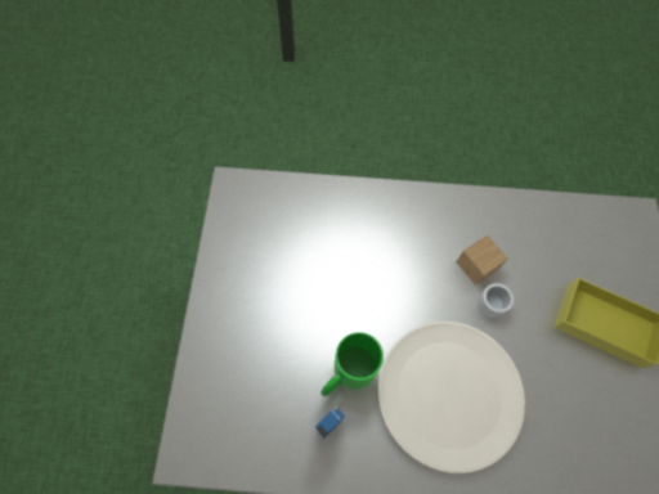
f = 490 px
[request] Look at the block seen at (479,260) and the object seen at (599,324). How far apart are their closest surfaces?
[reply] 110 millimeters
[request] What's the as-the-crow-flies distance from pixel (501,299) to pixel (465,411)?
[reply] 185 millimeters
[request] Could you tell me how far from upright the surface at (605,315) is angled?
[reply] 90 deg
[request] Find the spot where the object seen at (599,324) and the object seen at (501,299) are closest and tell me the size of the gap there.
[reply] 79 millimeters
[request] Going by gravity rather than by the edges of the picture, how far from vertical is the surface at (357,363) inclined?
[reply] 90 deg
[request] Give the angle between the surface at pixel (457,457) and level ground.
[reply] 20 deg
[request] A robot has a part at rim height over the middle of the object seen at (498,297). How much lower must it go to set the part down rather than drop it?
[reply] 36 millimeters
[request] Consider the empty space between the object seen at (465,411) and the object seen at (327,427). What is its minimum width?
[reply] 57 millimeters
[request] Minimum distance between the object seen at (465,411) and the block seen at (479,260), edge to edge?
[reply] 72 millimeters
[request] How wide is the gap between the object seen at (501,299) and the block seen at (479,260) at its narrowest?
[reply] 15 millimeters
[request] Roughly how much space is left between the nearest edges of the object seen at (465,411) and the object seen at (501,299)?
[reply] 30 millimeters
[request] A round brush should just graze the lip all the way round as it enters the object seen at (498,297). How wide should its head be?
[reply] 37 millimeters
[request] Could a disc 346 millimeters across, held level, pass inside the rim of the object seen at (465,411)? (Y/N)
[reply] N
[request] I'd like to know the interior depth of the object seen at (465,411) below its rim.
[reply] 11 millimeters
